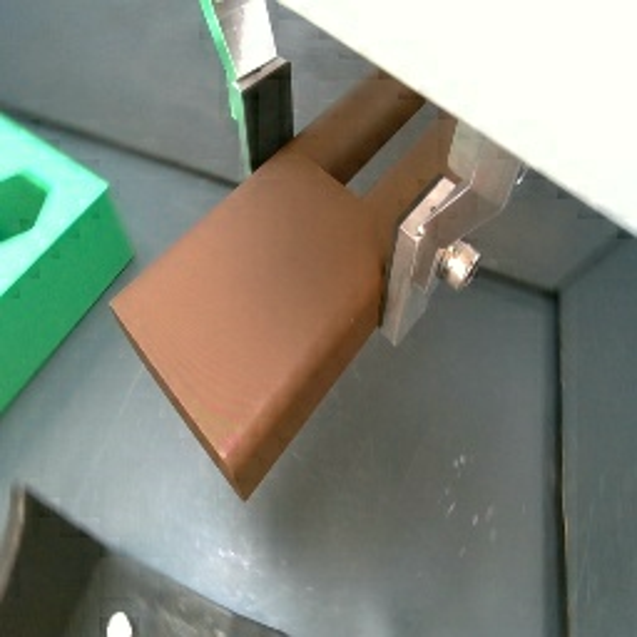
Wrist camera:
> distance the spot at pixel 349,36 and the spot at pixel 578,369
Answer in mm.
221
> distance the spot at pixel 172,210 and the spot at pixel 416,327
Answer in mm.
199
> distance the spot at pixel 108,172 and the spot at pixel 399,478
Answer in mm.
295
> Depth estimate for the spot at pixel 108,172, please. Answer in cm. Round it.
33
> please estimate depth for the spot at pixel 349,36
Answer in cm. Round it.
8
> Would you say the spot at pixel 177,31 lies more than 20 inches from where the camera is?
No.
